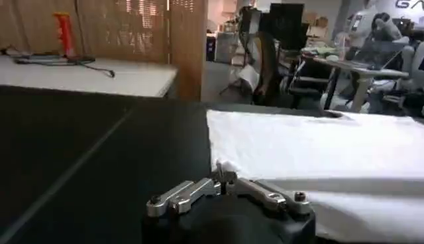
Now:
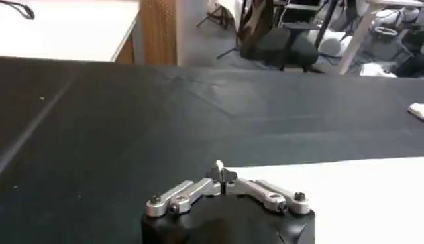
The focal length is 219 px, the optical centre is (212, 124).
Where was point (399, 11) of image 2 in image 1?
[395, 81]
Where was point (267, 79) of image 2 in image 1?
[257, 109]
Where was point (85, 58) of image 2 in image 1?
[144, 96]
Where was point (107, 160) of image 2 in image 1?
[159, 134]
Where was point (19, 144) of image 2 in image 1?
[116, 125]
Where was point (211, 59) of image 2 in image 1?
hidden
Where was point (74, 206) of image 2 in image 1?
[145, 146]
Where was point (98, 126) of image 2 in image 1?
[154, 122]
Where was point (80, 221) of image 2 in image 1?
[148, 150]
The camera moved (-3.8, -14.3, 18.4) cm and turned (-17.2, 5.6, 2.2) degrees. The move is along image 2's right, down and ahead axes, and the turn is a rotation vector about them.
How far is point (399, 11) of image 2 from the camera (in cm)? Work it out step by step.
In image 1: (395, 81)
Lens distortion: small
With the camera's turn undone = (395, 81) rotated by (17.2, -5.6, -2.2) degrees = (376, 5)
Disparity in x = 376 − 399 = -23 px
Pixels from centre = 376 − 212 = 164 px
Depth = (focal length × move right − pixels from centre × move ahead) ÷ disparity = (219 × (-3.8) − 164 × 18.4) ÷ (-23) = (-832.2 − 3017.6) ÷ (-23) = -3849.8 ÷ (-23) = 167.4 cm
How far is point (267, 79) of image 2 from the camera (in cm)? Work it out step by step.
In image 1: (257, 109)
Lens distortion: small
With the camera's turn undone = (257, 109) rotated by (17.2, -5.6, -2.2) degrees = (235, 39)
Disparity in y = 39 − 79 = -40 px
Pixels from centre = 39 − 124 = -85 px
Depth = (focal length × move down − pixels from centre × move ahead) ÷ disparity = (219 × (-14.3) − (-85) × 18.4) ÷ (-40) = (-3131.7 − (-1564)) ÷ (-40) = -1567.7 ÷ (-40) = 39.2 cm
